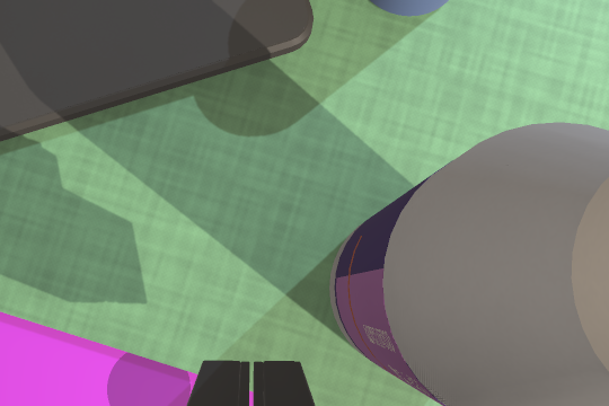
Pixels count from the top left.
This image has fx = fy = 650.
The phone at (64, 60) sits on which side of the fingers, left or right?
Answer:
Should be left.
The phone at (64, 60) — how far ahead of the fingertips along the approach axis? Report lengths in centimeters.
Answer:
6.7 centimeters or so.
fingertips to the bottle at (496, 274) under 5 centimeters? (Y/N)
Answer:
N.
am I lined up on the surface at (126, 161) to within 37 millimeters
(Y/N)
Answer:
N.
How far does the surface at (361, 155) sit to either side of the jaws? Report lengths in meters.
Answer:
I'd say 0.035 meters right.
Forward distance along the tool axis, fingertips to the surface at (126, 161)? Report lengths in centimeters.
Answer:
The surface at (126, 161) is 6.6 centimeters ahead.
